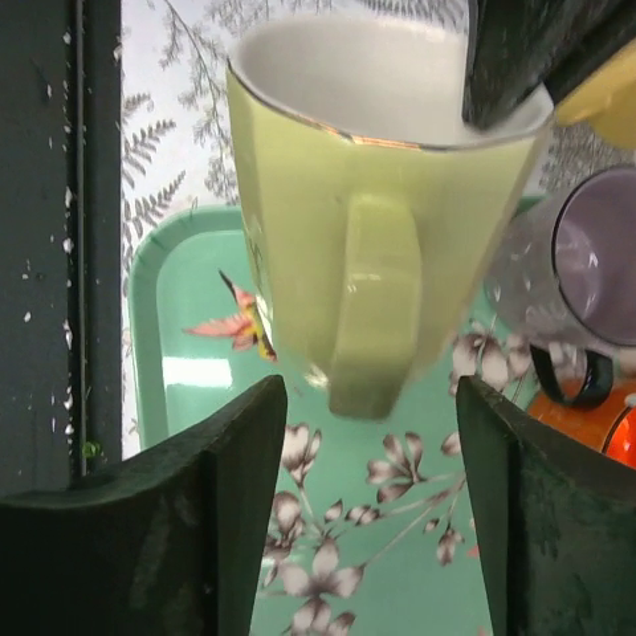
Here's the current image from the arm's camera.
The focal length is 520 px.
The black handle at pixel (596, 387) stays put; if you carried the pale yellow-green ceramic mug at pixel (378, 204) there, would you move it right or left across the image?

right

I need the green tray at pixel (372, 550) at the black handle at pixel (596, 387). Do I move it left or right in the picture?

right

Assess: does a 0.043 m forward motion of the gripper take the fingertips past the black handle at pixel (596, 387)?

no

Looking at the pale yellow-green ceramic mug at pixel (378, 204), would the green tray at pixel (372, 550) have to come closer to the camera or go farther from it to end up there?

closer

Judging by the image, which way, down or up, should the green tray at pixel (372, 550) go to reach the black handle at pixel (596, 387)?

up

